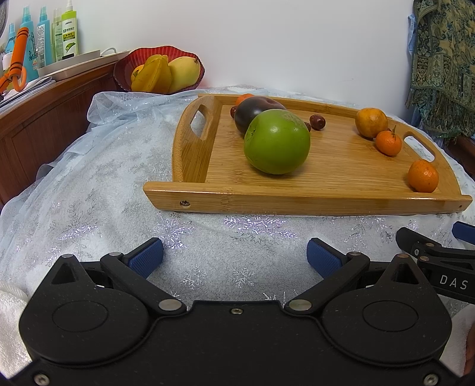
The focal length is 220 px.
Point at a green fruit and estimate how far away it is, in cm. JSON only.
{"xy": [278, 137], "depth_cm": 17.2}
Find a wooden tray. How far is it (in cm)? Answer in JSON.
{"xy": [345, 177], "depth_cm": 21.0}
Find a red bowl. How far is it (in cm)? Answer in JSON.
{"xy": [124, 67], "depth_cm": 42.7}
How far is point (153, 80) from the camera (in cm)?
38.2
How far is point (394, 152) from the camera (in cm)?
24.6
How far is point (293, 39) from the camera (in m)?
0.523
